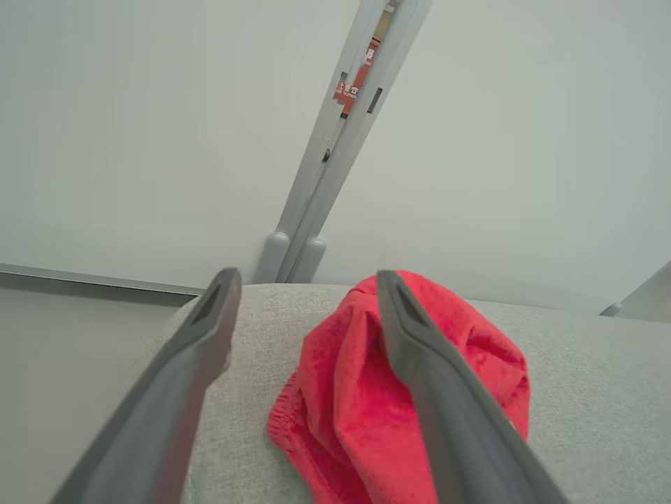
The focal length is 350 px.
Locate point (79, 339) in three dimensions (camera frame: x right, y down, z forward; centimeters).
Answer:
(-42.3, 14.6, 51.6)

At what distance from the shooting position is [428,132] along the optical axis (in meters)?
0.541

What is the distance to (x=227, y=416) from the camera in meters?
0.209

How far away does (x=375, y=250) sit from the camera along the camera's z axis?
67.1cm

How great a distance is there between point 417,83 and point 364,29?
0.107 m

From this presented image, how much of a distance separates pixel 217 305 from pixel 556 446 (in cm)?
30.5

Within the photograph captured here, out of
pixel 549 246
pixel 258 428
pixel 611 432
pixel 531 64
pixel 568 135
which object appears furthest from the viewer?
pixel 549 246

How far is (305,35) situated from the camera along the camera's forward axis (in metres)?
0.413

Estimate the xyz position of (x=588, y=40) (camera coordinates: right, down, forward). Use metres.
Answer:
(0.363, -0.303, 0.513)

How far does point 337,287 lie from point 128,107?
346 mm

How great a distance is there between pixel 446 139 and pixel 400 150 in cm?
7.4

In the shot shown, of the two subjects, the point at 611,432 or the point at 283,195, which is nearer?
the point at 611,432

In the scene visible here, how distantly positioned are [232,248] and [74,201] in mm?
247

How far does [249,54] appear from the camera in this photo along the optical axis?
1.339 ft

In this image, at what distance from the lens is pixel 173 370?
6.9 centimetres

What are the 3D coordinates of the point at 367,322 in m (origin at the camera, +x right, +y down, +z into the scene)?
(0.014, 0.032, 0.159)

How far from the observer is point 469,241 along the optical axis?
0.717 meters

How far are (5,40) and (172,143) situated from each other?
20.5cm

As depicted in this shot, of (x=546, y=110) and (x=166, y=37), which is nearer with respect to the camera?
(x=166, y=37)

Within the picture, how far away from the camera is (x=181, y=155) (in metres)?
0.459

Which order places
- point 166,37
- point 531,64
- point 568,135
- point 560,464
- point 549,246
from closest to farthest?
point 560,464
point 166,37
point 531,64
point 568,135
point 549,246

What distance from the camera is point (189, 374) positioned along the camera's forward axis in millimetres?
71

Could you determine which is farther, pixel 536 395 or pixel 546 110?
pixel 546 110
